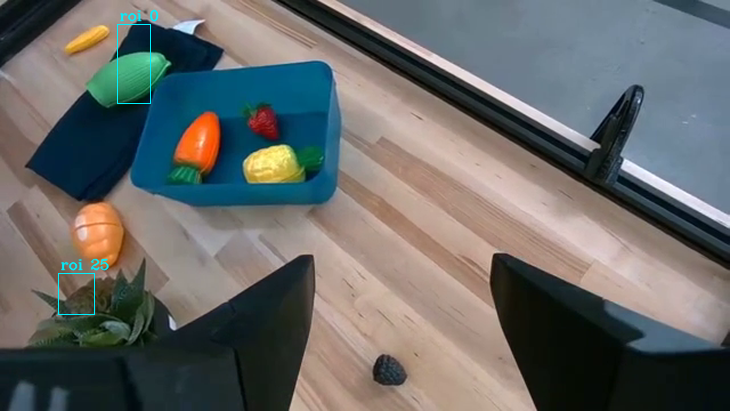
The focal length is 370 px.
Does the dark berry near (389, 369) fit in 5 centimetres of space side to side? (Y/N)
Y
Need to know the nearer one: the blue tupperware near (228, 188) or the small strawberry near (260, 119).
The blue tupperware
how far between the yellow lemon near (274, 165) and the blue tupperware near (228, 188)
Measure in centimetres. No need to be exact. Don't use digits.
Four centimetres
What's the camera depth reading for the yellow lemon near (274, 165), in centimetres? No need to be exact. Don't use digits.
Thirty-four centimetres
